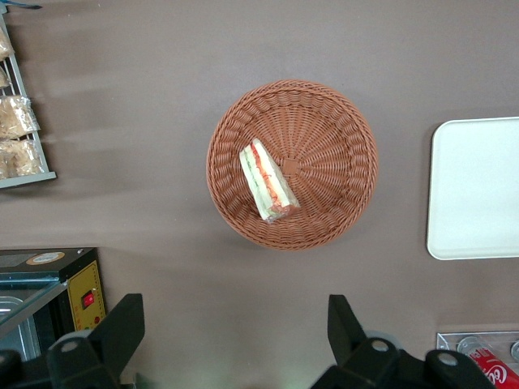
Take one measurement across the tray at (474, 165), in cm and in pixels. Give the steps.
Actual size: about 26.3 cm
Edge pixels: (473, 120), (473, 258)
Apparent size = 258 - 120 = 138 px
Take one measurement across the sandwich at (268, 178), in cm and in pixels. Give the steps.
Actual size: about 5.7 cm
Edge pixels: (250, 189), (280, 172)
Apparent size = sqrt((280 - 250)^2 + (189 - 172)^2) = 34 px
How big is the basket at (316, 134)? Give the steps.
Actual size: about 29.0 cm
Edge pixels: (292, 80), (292, 250)
Apparent size = 250 - 80 = 170 px
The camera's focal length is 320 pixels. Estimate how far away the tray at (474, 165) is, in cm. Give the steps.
Distance from the camera = focal length * actual size / apparent size = 320 * 26.3 / 138 = 61.0 cm
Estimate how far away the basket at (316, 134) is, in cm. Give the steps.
Distance from the camera = focal length * actual size / apparent size = 320 * 29.0 / 170 = 54.6 cm
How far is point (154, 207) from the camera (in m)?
0.621
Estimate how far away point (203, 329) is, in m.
0.673
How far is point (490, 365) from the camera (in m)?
0.609
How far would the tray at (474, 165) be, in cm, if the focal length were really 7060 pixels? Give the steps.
Distance from the camera = focal length * actual size / apparent size = 7060 * 26.3 / 138 = 1345.5 cm
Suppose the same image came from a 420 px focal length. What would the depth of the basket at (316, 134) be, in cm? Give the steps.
Distance from the camera = focal length * actual size / apparent size = 420 * 29.0 / 170 = 71.6 cm
